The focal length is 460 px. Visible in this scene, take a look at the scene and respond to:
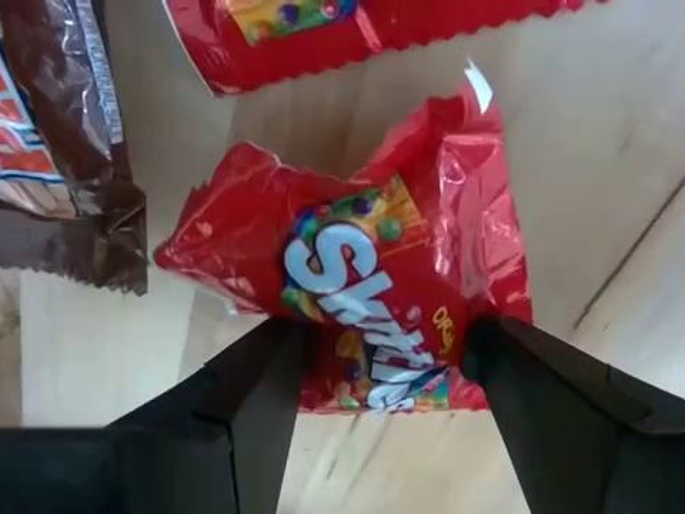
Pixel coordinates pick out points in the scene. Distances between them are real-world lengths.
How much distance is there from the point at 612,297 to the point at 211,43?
8.7 centimetres

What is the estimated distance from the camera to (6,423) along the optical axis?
0.138m

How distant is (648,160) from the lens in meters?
0.078

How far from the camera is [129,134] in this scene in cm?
9.1

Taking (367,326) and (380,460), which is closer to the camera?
(367,326)

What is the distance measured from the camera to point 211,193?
7.9 cm

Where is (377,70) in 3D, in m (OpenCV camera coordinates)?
(0.006, -0.032, 0.078)

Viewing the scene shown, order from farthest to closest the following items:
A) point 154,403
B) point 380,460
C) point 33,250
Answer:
point 380,460 → point 33,250 → point 154,403

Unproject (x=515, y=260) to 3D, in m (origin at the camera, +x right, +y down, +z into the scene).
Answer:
(0.032, 0.001, 0.086)

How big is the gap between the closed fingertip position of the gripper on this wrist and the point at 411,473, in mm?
41

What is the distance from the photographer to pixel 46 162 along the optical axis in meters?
0.072

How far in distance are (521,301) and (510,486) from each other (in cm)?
5.8

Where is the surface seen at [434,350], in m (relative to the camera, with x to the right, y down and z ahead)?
(0.018, 0.018, 0.089)

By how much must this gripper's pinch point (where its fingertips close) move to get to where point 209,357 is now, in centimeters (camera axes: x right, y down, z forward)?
(-4.7, 0.6, 0.5)

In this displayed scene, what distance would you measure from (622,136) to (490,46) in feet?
0.090

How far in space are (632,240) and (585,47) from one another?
0.119 ft

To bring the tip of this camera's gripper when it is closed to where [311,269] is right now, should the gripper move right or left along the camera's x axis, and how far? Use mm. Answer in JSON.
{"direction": "left", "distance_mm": 20}

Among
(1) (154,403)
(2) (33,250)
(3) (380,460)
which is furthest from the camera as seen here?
(3) (380,460)

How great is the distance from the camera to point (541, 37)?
0.072 meters

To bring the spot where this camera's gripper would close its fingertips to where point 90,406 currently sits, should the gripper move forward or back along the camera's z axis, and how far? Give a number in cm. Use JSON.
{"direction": "forward", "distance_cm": 2.0}

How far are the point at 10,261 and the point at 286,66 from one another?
2.44 inches

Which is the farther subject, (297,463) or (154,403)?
(297,463)

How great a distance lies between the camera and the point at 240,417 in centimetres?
6.5

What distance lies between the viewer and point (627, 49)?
0.232 ft

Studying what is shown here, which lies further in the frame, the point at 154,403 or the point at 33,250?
the point at 33,250

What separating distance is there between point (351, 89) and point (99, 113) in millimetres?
41

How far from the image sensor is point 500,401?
3.63 inches
